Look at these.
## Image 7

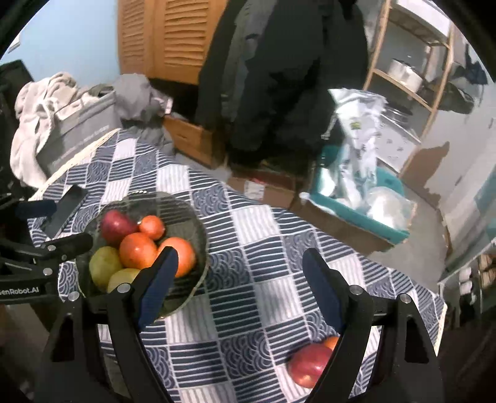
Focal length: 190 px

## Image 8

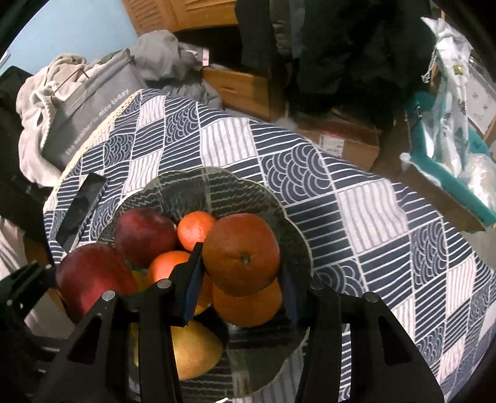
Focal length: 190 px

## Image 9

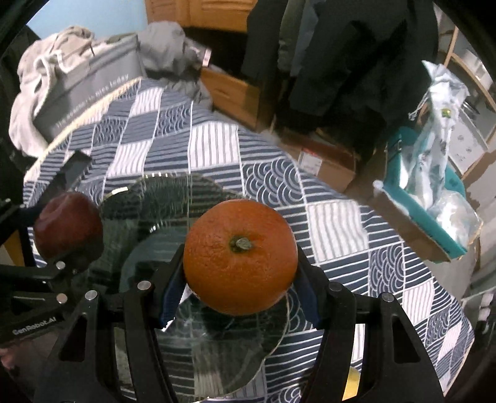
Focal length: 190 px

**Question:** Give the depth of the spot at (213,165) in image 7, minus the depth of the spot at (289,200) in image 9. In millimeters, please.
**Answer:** 714 mm

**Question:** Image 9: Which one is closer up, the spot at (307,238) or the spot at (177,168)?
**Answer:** the spot at (307,238)

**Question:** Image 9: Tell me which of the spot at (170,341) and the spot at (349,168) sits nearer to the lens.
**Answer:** the spot at (170,341)

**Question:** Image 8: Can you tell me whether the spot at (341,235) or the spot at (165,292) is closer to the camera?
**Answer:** the spot at (165,292)

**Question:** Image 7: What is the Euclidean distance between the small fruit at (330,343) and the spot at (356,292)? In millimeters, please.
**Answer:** roughly 249 mm

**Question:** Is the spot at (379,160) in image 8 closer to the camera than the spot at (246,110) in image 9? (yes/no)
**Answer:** yes

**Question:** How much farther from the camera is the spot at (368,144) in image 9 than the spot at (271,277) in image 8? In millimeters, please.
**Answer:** 405 mm

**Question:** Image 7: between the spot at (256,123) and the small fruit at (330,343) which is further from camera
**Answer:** the spot at (256,123)

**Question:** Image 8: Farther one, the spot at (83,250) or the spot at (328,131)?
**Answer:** the spot at (328,131)

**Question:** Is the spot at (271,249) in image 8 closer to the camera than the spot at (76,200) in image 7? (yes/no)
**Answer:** yes

